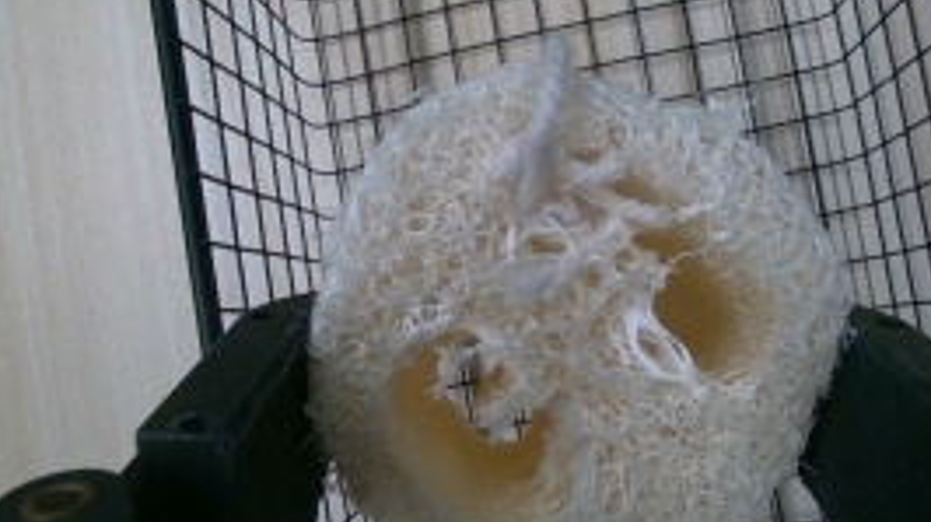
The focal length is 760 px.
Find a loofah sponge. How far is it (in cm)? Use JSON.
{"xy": [586, 299], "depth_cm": 7.8}
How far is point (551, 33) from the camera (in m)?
0.21
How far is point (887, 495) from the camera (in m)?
0.08
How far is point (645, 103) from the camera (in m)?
0.08
